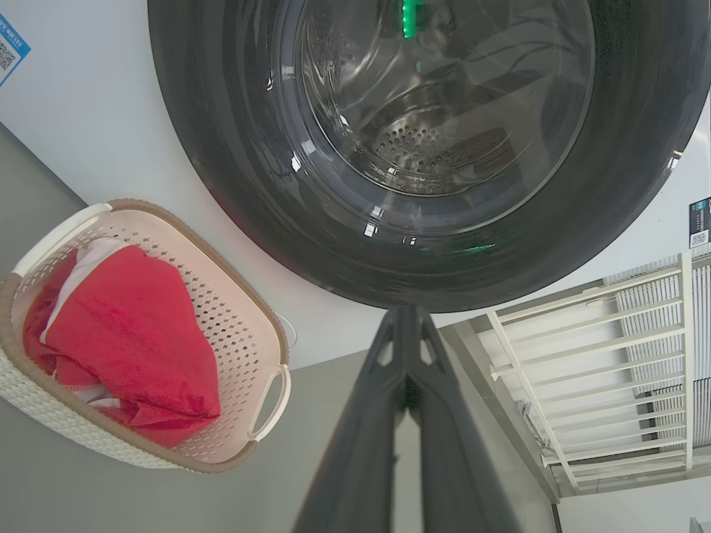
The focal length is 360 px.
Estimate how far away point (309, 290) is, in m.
0.53
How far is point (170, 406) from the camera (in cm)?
39.6
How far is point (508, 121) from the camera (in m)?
0.40
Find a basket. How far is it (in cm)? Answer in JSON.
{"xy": [239, 324], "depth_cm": 53.7}
